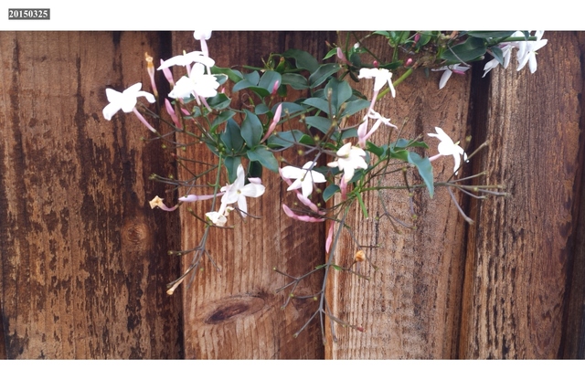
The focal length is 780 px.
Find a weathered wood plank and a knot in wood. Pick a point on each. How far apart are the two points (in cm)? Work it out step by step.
Weathered wood plank: at (531, 210), depth ~ 58.3 cm
Knot in wood: at (136, 237), depth ~ 58.2 cm
Offset across the image ~ 29.7 cm
Depth offset = 58.3 - 58.2 = 0.1 cm
Distance = sqrt(offset across the image**2 + depth offset**2) = sqrt(29.7**2 + 0.1**2) = 29.7 cm
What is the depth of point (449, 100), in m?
0.571
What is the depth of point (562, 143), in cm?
58.2
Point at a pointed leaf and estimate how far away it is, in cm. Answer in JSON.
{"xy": [423, 170], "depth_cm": 43.5}
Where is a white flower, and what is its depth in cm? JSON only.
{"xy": [188, 60], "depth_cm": 46.6}
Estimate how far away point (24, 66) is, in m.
0.555
